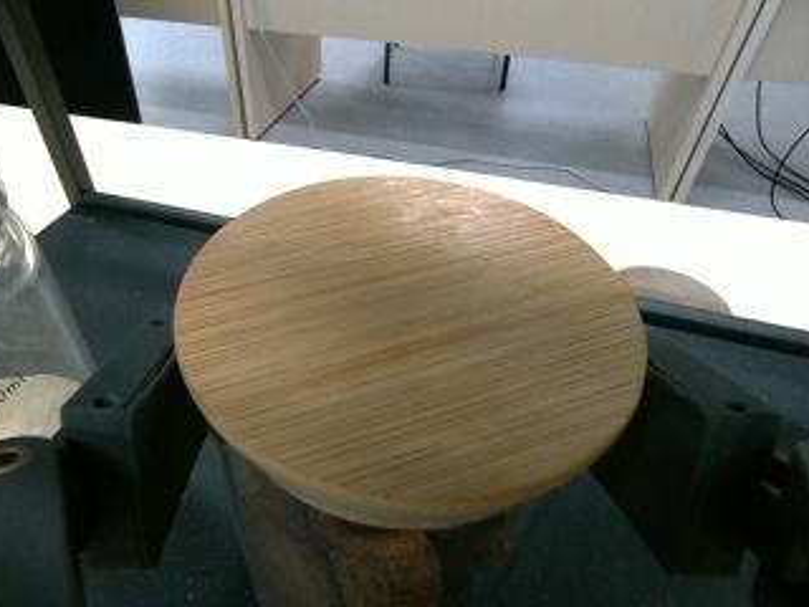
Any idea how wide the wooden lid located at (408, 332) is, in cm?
Somewhere near 5.5cm.
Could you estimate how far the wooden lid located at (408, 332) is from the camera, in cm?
6.5cm from the camera.
